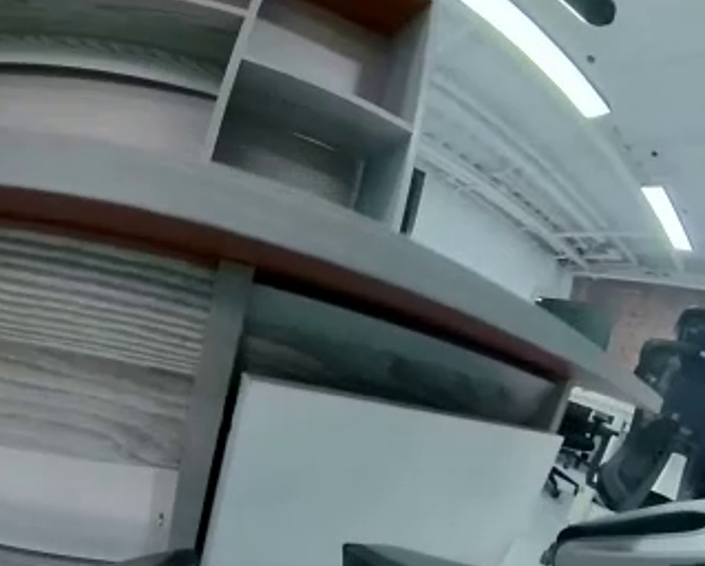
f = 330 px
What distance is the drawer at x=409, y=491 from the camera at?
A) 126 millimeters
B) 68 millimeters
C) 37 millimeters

A)

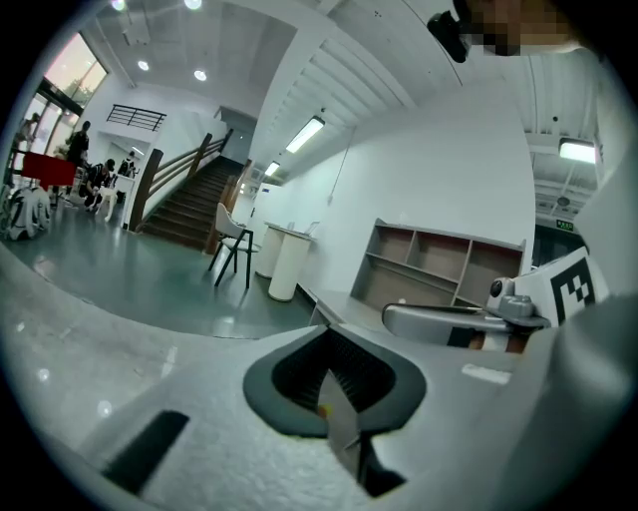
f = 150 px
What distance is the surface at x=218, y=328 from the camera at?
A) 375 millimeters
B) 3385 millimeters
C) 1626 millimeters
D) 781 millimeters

D)

